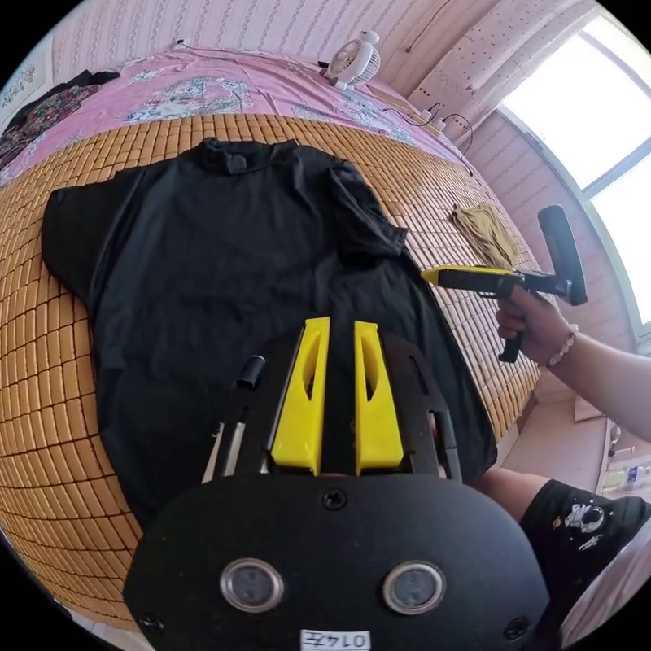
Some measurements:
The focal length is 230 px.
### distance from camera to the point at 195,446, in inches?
About 7.4 inches.

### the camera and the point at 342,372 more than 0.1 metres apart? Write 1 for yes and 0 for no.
1

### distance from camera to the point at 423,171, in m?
I'd say 0.583 metres.

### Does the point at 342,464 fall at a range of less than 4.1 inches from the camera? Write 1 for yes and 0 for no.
0

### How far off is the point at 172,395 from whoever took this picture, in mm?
Approximately 195 millimetres.

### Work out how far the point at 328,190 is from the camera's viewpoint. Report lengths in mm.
366 millimetres from the camera.

